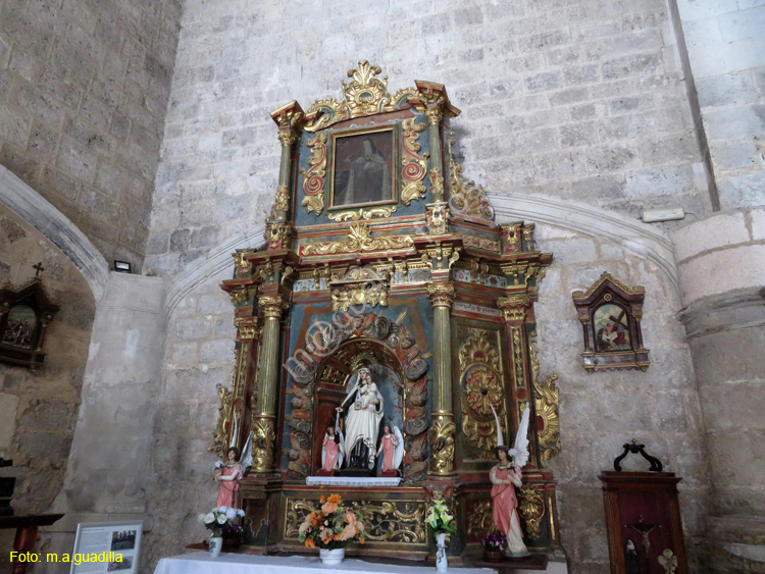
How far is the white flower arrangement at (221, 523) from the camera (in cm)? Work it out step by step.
Edge pixels: (198, 518), (244, 518)
Physical span ~ 38.2 cm
Apparent span = 244 - 198 = 46 px
Focal length ~ 580 px
Distance = focal length * physical span / apparent span = 580 * 38.2 / 46 = 481.7 cm
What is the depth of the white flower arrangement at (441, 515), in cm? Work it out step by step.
Edge pixels: (438, 498), (438, 534)
Physical span ~ 26.2 cm
Apparent span = 534 - 498 = 36 px
Distance = focal length * physical span / apparent span = 580 * 26.2 / 36 = 422.1 cm
